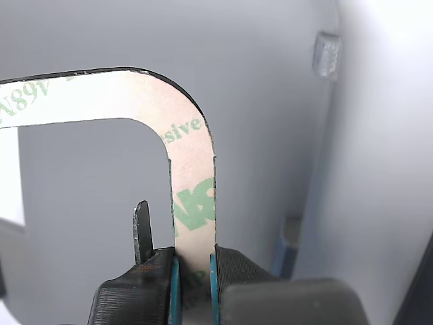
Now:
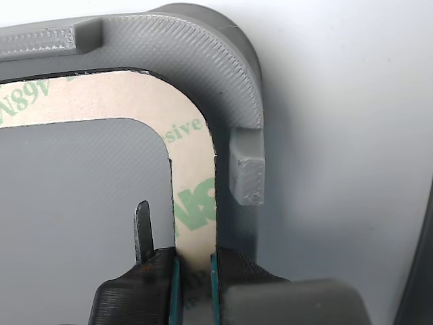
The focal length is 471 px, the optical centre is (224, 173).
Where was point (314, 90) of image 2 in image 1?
[378, 36]
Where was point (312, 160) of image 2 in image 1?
[370, 93]
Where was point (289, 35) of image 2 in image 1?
out of view
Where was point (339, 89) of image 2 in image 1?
[398, 39]
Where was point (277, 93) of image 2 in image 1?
[350, 33]
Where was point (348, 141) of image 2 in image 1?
[401, 83]
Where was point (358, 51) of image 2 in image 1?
[415, 13]
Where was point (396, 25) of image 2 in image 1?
out of view
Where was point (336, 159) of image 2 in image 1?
[389, 96]
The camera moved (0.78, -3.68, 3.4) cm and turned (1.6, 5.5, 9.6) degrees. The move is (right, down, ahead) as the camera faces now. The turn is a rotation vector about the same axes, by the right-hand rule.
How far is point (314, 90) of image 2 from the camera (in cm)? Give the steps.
In image 1: (378, 36)
Lens distortion: too large to triangulate
Depth ≈ 17.1 cm
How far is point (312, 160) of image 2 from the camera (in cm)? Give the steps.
In image 1: (370, 93)
Lens distortion: too large to triangulate
Depth ≈ 18.3 cm
